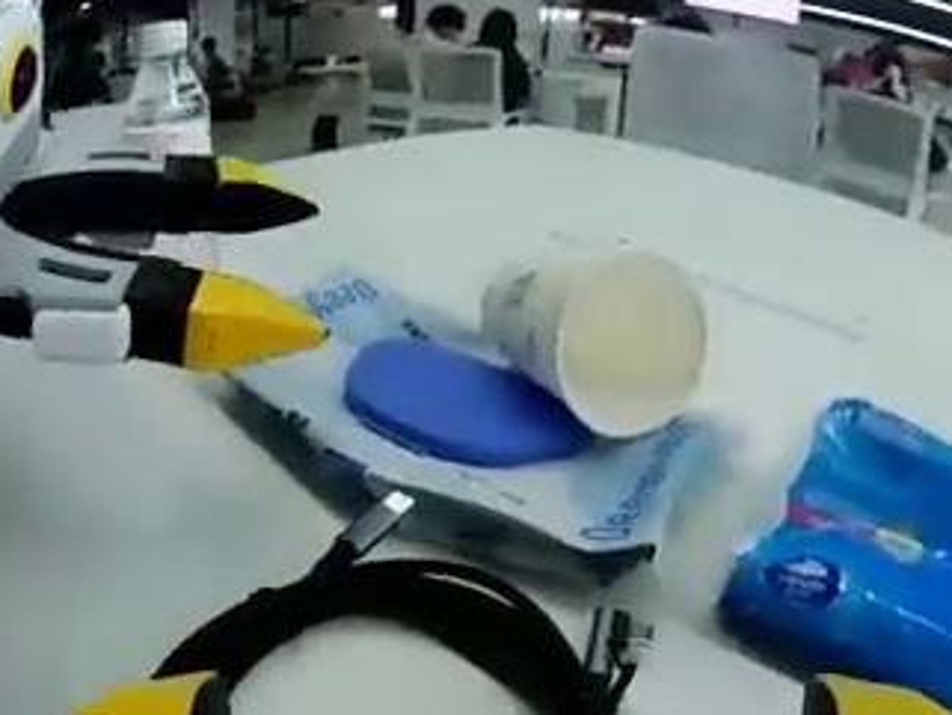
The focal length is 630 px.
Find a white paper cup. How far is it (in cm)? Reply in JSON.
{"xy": [603, 330], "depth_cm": 22.0}
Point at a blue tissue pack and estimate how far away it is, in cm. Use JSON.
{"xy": [917, 574], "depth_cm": 15.9}
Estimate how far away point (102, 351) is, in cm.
16.0
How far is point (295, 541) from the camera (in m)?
0.203
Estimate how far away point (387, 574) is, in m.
0.178
